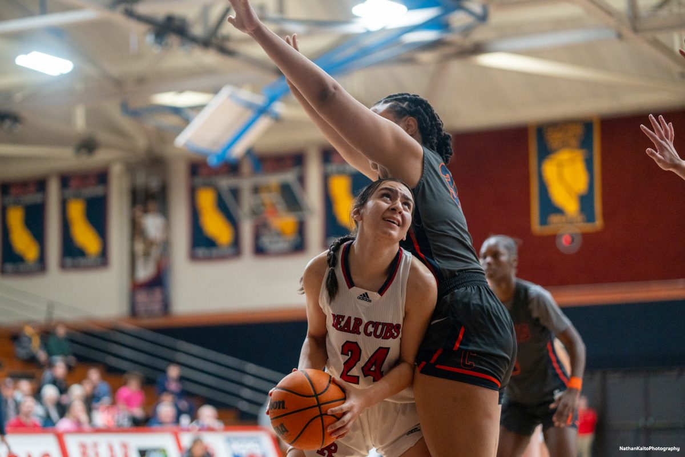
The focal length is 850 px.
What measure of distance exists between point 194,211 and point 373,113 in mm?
16505

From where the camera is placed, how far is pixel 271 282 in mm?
18875

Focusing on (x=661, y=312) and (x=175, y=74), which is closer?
(x=661, y=312)

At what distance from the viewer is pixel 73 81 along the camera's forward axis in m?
16.6

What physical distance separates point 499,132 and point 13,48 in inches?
373

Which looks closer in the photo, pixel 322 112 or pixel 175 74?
pixel 322 112

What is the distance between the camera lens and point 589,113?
16188 mm

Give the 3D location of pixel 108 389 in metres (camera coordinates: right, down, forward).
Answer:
(-4.28, 2.93, 15.57)

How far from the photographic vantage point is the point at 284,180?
17938 mm

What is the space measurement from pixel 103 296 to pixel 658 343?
12403mm

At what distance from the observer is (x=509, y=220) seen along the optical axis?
55.7ft

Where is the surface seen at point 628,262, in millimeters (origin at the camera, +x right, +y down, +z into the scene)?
(5366, 637, 15992)

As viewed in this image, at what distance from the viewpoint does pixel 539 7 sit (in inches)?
578

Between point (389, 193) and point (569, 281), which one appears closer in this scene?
point (389, 193)

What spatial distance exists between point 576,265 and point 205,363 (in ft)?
26.6

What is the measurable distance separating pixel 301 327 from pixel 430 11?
26.3 ft

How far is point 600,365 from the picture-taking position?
1476cm

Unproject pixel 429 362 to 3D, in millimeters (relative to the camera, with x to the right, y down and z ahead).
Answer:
(350, 538, 3430)

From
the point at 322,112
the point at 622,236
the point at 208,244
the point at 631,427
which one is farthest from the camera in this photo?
the point at 208,244

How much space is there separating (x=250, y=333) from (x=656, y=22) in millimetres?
10572

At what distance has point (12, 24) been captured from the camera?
12570 mm

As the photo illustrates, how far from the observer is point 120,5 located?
1163 cm

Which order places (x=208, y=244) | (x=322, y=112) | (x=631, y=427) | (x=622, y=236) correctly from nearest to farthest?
(x=322, y=112)
(x=631, y=427)
(x=622, y=236)
(x=208, y=244)
